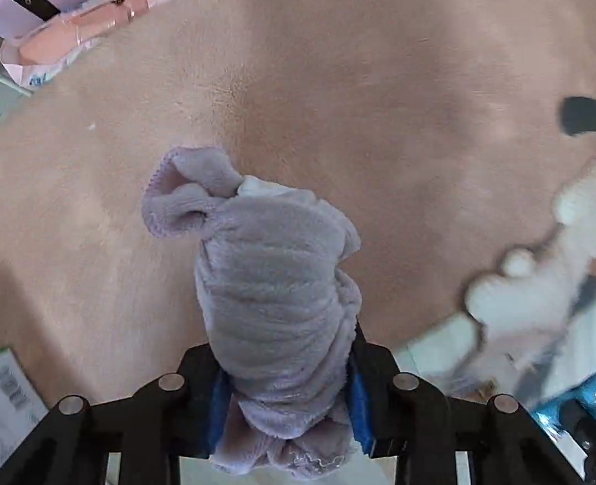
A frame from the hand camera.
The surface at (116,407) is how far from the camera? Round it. 7 cm.
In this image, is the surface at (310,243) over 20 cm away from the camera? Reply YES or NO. NO.
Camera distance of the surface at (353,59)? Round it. 16 cm.
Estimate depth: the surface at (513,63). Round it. 16 cm.
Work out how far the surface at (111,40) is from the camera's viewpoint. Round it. 15 cm.
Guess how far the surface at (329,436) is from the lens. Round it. 9 cm.
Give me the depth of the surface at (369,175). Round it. 17 cm.
